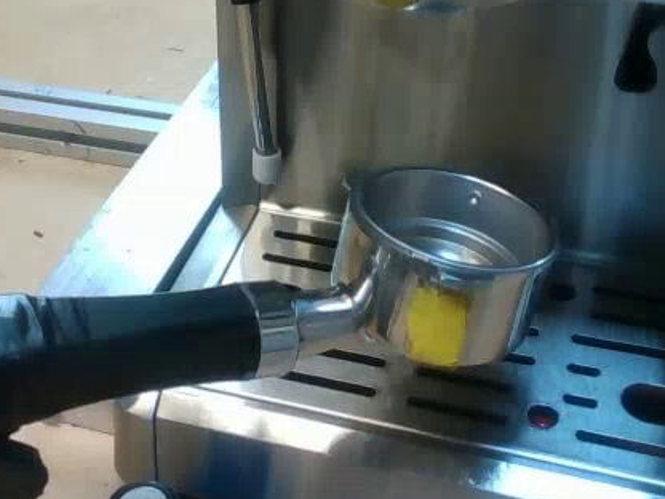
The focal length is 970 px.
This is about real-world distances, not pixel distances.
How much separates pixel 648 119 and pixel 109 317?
9.07 inches

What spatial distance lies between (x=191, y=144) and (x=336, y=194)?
3.96 inches

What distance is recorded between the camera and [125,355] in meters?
0.237

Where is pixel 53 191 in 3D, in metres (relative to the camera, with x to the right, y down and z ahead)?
(-0.161, -0.034, 0.561)

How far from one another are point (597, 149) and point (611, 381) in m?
0.091

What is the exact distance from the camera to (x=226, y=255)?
43.2cm

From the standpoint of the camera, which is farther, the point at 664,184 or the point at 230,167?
the point at 230,167

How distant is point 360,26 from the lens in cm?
38.6

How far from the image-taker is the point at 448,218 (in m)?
0.307

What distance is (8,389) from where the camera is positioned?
223 millimetres

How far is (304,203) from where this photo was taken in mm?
452

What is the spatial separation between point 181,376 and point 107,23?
0.525 meters

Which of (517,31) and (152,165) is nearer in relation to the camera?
(517,31)

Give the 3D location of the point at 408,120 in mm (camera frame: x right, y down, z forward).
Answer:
(32, -54, 407)

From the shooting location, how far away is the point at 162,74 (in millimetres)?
657

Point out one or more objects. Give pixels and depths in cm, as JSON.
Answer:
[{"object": "holder", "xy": [440, 277], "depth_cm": 25.9}, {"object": "drip tray", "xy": [608, 397], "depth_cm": 36.4}]

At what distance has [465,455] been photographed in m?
0.348

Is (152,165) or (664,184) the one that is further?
(152,165)
